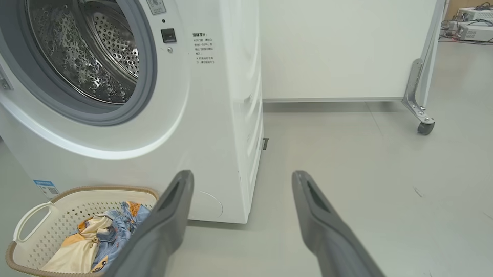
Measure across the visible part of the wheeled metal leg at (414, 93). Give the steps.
Physical span ~ 24.9 cm
Endpoints: (410, 70), (422, 134)
Span in the image = sqrt((422 - 410)**2 + (134 - 70)**2) = 65 px
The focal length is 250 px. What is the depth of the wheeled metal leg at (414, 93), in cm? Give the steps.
Distance from the camera = focal length * physical span / span in the image = 250 * 24.9 / 65 = 95.8 cm
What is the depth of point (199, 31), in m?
0.373
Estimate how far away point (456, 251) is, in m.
0.543
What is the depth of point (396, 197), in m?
0.689
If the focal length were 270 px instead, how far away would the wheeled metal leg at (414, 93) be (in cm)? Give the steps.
Distance from the camera = focal length * physical span / span in the image = 270 * 24.9 / 65 = 103.4 cm
